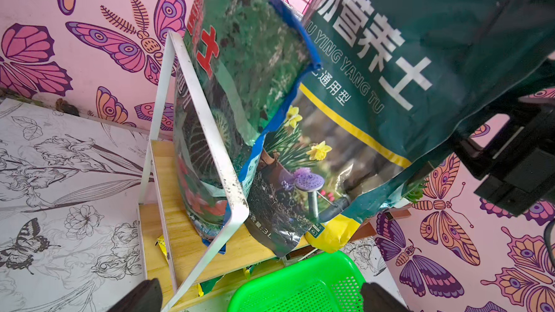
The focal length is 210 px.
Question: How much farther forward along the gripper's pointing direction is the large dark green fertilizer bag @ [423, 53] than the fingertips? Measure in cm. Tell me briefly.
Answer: 10.6cm from the fingertips.

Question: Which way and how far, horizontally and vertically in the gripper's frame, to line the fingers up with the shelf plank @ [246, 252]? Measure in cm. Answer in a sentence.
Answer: It's 1.9cm left and 12.8cm down.

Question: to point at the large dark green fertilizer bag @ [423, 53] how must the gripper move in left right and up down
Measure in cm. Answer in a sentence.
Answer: Move the gripper 11.4cm right and 9.1cm up.

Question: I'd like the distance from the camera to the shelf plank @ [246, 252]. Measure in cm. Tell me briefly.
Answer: Estimated at 28.4cm.

